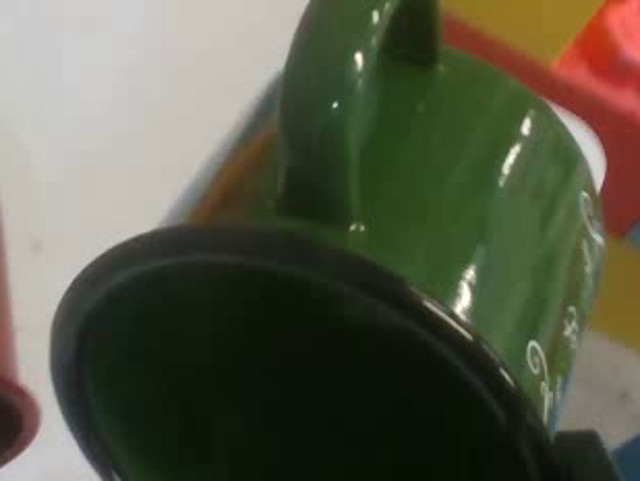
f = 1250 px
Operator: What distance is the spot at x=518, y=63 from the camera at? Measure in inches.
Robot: 39.8 inches
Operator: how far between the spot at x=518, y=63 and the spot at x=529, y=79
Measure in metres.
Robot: 0.019 metres
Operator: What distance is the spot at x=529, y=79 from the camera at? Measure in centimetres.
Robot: 102.3 centimetres
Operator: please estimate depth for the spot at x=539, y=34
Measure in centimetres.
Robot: 98.1 centimetres
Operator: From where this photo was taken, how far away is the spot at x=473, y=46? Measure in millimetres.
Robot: 1017 millimetres
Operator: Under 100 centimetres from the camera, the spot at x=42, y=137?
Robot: yes
